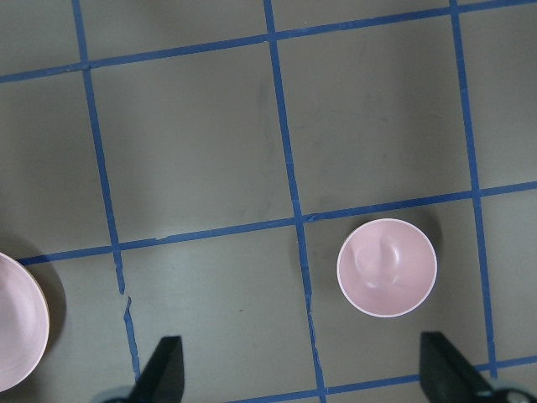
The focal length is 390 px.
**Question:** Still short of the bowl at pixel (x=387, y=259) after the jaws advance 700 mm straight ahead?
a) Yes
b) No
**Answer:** b

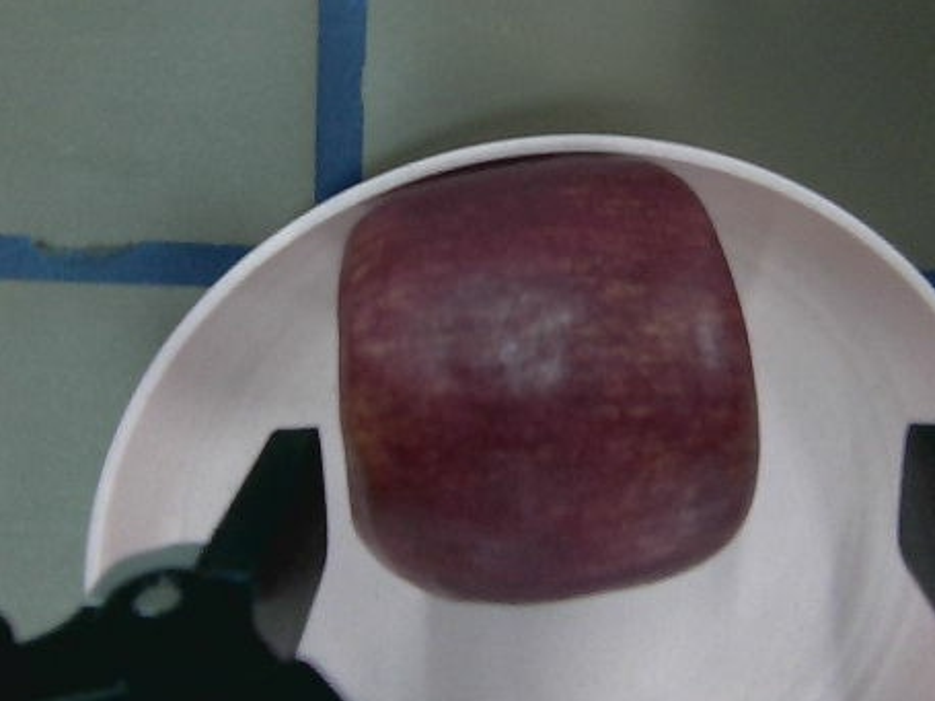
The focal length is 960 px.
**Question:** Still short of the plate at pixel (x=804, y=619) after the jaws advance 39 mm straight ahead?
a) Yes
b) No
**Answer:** a

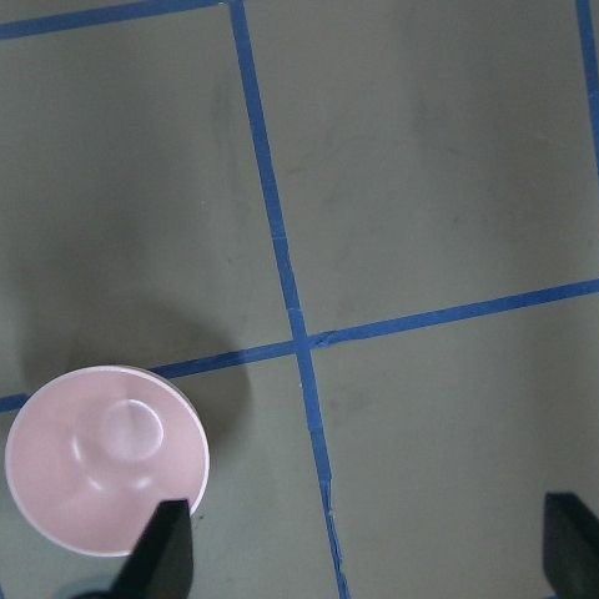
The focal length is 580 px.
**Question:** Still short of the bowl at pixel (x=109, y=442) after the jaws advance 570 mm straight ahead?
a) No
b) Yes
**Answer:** a

